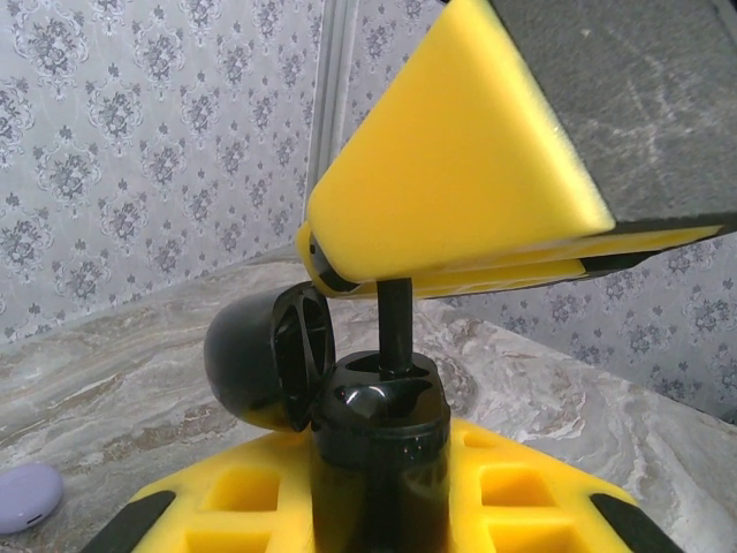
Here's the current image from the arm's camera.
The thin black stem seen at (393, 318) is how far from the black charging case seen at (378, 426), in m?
0.019
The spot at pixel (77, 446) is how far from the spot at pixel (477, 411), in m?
0.384
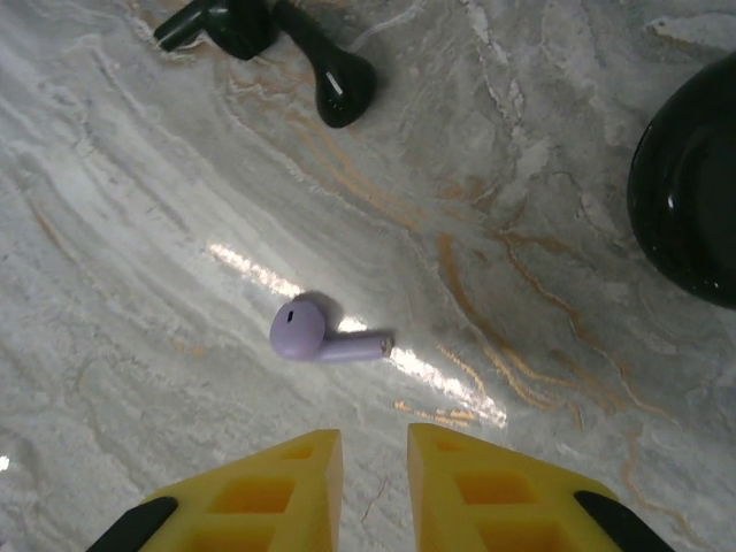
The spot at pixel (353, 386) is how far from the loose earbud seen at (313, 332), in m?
0.023
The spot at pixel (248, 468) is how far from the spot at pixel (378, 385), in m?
0.060
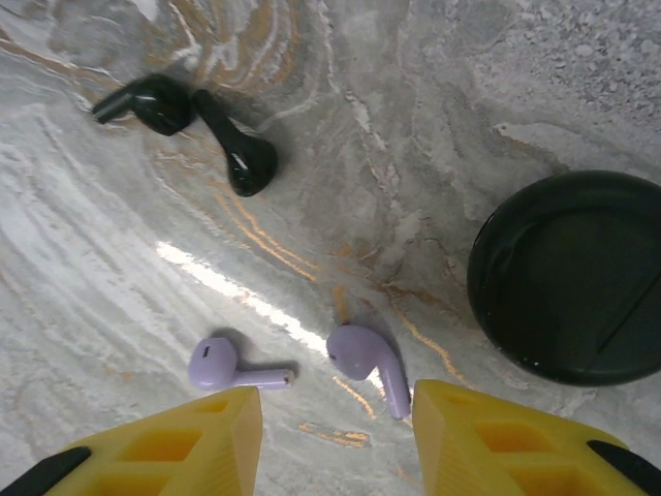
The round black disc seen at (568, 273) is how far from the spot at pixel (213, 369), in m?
0.099
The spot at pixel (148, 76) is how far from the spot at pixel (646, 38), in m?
0.122
